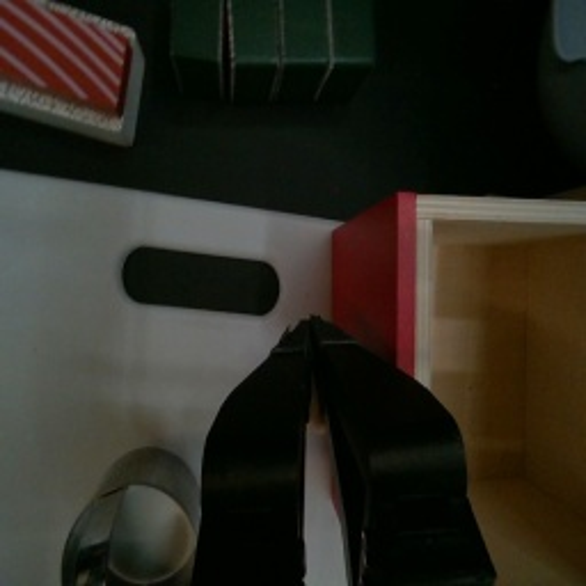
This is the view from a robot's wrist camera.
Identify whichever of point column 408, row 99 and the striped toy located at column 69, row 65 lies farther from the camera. Point column 408, row 99
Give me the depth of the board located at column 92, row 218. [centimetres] 20.5 centimeters
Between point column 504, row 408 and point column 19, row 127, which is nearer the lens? Point column 19, row 127
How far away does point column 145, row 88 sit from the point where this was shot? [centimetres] 21.5 centimeters
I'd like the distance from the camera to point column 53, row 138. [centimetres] 20.5 centimeters
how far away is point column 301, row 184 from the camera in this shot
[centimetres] 23.1 centimeters
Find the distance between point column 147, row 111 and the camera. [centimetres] 21.5 centimeters
